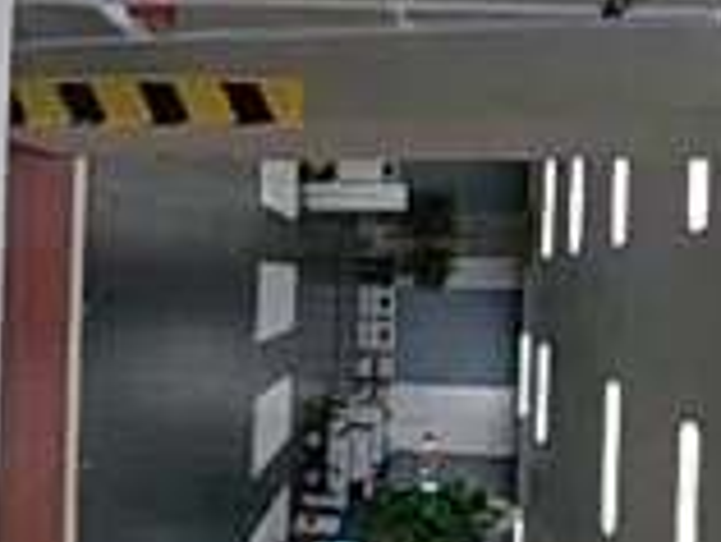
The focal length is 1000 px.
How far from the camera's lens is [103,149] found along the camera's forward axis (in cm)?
262.9

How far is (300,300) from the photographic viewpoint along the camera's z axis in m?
8.699

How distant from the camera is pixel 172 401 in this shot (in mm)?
4539

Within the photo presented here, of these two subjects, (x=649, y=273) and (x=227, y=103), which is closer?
(x=227, y=103)

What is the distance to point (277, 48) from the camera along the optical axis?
210.8 centimetres

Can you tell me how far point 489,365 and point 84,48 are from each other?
40.819 feet

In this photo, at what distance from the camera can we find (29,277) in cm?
283.3

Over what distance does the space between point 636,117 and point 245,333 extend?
14.409 feet

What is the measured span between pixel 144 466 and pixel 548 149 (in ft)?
7.568

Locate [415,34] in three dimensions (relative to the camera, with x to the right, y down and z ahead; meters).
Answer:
(0.103, -0.484, 2.096)

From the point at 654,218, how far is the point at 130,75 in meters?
5.958

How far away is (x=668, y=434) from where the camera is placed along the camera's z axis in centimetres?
693.4

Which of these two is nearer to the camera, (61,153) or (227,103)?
(227,103)

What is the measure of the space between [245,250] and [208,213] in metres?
1.119

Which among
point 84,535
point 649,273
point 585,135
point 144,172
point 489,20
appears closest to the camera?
point 489,20

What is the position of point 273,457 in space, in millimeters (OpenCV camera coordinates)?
(-664, 1380, 7382)

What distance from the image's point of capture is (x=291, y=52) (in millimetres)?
2108

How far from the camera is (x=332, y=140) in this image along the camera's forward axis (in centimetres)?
240.9

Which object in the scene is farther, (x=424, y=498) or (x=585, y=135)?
(x=424, y=498)

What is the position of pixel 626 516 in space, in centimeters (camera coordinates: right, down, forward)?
(195.2, 185.5, 795.1)

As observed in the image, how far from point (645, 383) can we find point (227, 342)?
3427 mm

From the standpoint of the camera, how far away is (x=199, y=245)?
16.528 feet

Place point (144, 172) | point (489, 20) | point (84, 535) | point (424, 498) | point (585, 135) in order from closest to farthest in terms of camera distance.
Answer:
point (489, 20) → point (585, 135) → point (84, 535) → point (144, 172) → point (424, 498)
